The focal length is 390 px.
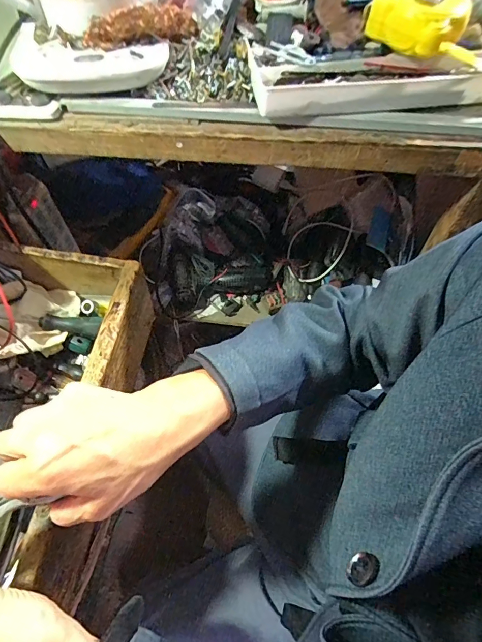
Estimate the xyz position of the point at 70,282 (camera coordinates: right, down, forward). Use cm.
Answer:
(-21.9, -4.8, 48.9)

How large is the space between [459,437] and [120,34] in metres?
0.488

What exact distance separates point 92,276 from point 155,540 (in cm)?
38.5

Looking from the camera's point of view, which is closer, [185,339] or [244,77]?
[244,77]

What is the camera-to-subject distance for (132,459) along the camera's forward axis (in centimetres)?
26.0

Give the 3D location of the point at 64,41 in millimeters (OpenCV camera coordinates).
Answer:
(-193, -300, 437)

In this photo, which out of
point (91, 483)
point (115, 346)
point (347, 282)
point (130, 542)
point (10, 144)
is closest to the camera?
point (91, 483)

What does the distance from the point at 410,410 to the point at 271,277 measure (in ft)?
1.851

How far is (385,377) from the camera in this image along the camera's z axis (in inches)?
14.18

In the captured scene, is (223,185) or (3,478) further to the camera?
(223,185)

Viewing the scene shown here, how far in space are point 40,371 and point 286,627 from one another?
1.381ft

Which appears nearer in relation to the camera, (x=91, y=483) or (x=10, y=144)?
(x=91, y=483)

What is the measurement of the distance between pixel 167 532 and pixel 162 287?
439 millimetres

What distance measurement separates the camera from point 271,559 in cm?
46.2

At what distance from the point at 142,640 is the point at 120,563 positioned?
26.8cm

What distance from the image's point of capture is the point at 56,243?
60.2cm

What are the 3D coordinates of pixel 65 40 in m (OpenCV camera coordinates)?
(-0.192, -0.302, 0.438)

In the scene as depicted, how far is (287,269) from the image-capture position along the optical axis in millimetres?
770

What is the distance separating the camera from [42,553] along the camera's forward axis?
0.295m

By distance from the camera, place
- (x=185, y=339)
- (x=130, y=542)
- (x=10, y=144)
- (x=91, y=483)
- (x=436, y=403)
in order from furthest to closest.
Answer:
(x=185, y=339)
(x=130, y=542)
(x=10, y=144)
(x=91, y=483)
(x=436, y=403)

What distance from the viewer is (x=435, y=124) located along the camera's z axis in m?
0.416

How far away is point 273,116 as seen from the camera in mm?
412

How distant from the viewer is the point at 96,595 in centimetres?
46.8
